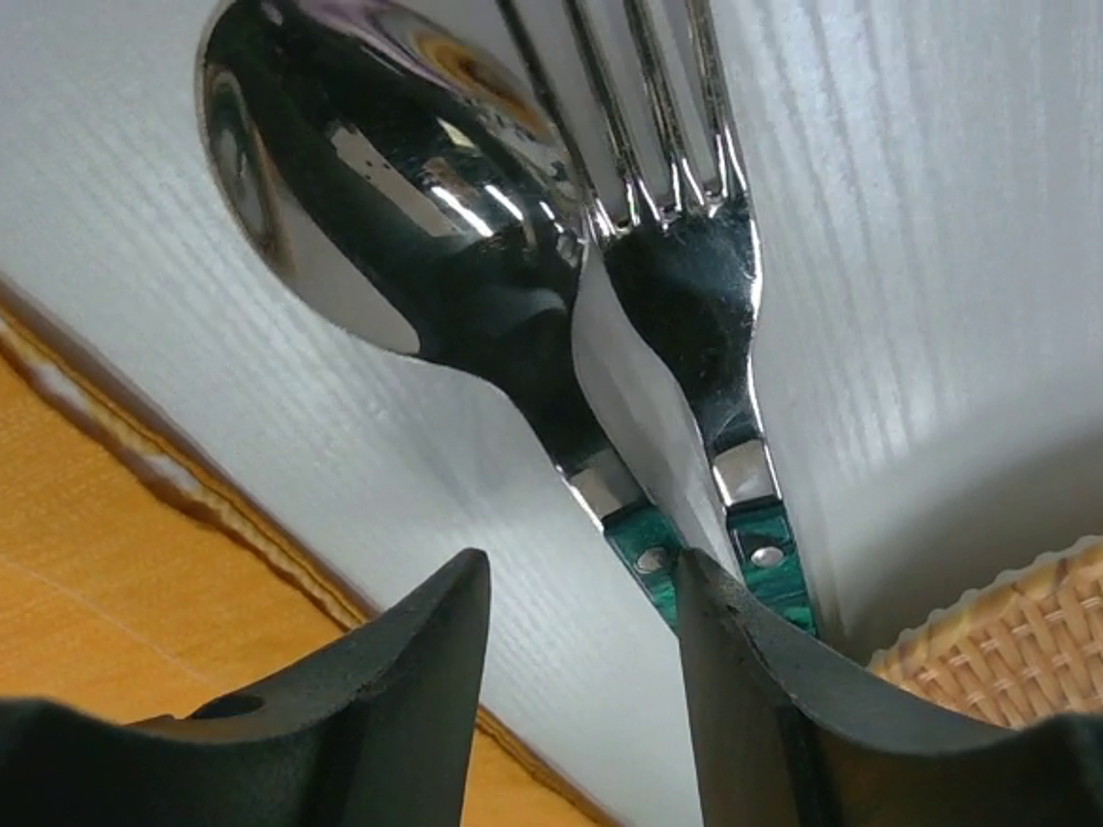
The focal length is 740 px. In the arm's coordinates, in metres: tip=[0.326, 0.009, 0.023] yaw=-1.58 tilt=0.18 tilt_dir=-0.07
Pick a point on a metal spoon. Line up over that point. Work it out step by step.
Metal spoon: pixel (392, 171)
Spot straight below the gripper: (580, 529)
Error right in the picture: about -0.024 m
Error up in the picture: about 0.079 m
Picture right, in the arm's axes = (cos(yaw), sin(yaw)) = (cos(-1.58), sin(-1.58)) = (-0.009, -1.000)
Picture up, in the arm's axes = (-sin(yaw), cos(yaw)) = (1.000, -0.009)
Move = error right * picture right + error up * picture up = -0.024 * (-0.009, -1.000) + 0.079 * (1.000, -0.009) = (0.079, 0.023) m
New position = tip + move = (0.326, 0.009) + (0.079, 0.023) = (0.405, 0.032) m
Distance to move = sqrt(0.079^2 + 0.023^2) = 0.082 m
Lined up before moving (within 0.02 m)? 0.082 >= 0.02, so no
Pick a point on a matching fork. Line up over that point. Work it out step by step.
Matching fork: pixel (682, 246)
Spot straight below the gripper: (580, 529)
Error right in the picture: about 0.014 m
Error up in the picture: about 0.066 m
Picture right, in the arm's axes = (cos(yaw), sin(yaw)) = (cos(-1.58), sin(-1.58)) = (-0.009, -1.000)
Picture up, in the arm's axes = (-sin(yaw), cos(yaw)) = (1.000, -0.009)
Move = error right * picture right + error up * picture up = 0.014 * (-0.009, -1.000) + 0.066 * (1.000, -0.009) = (0.066, -0.015) m
New position = tip + move = (0.326, 0.009) + (0.066, -0.015) = (0.392, -0.006) m
Distance to move = sqrt(0.066^2 + (-0.015)^2) = 0.068 m
Lined up before moving (within 0.02 m)? 0.068 >= 0.02, so no
